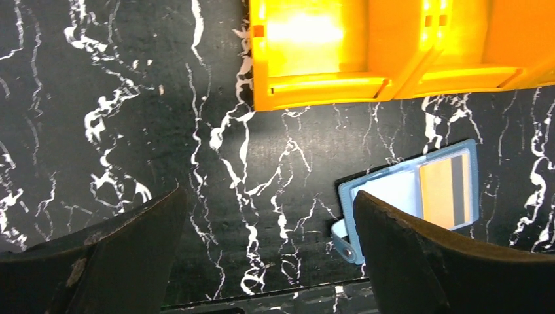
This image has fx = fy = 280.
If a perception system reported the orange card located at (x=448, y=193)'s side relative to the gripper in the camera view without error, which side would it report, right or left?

right

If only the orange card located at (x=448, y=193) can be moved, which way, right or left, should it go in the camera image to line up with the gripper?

left

